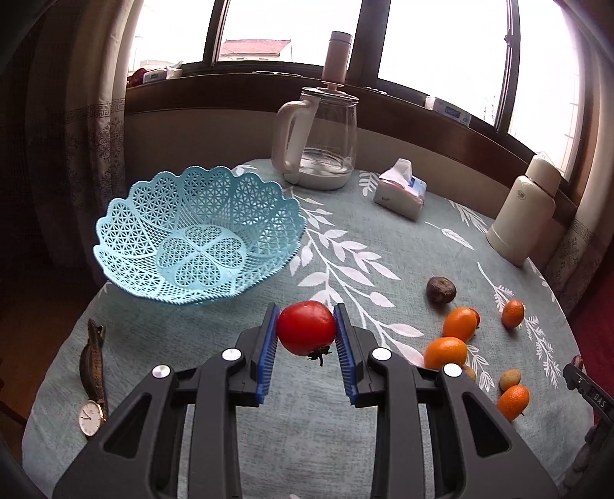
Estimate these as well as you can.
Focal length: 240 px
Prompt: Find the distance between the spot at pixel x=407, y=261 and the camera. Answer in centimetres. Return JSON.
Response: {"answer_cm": 30.6}

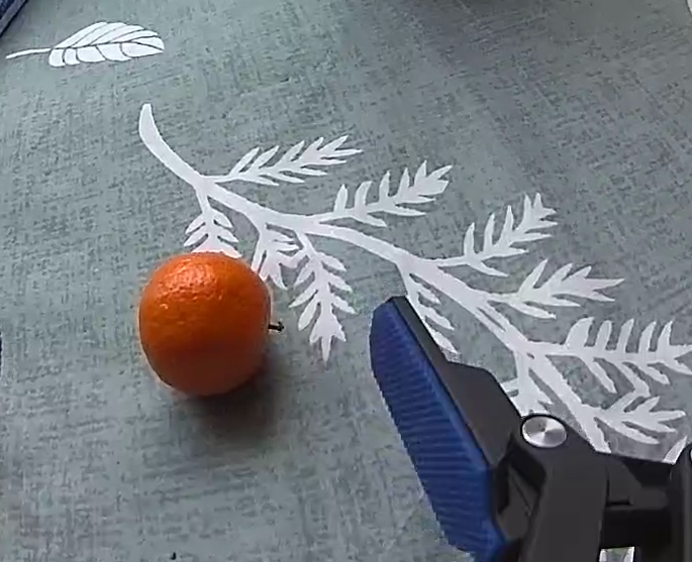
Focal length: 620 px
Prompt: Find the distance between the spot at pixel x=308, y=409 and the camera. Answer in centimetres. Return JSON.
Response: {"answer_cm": 17.2}

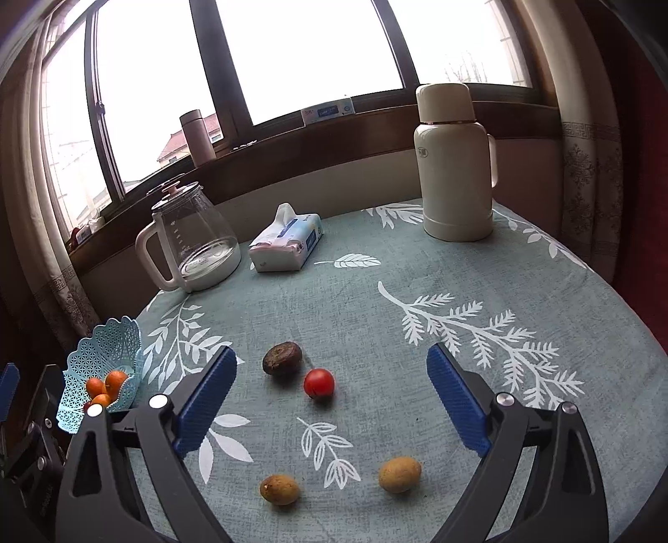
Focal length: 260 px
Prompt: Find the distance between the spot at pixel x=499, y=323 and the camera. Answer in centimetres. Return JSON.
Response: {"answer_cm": 21.9}

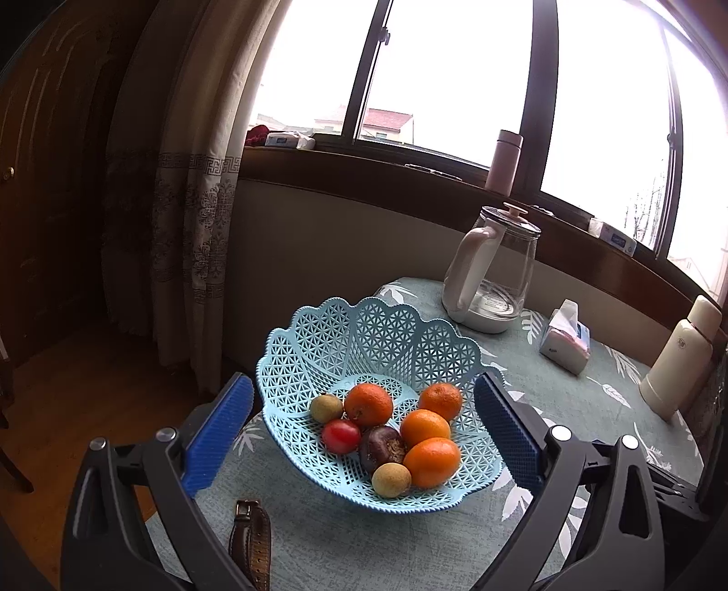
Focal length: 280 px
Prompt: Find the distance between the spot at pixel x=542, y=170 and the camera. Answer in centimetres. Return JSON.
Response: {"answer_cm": 60.3}

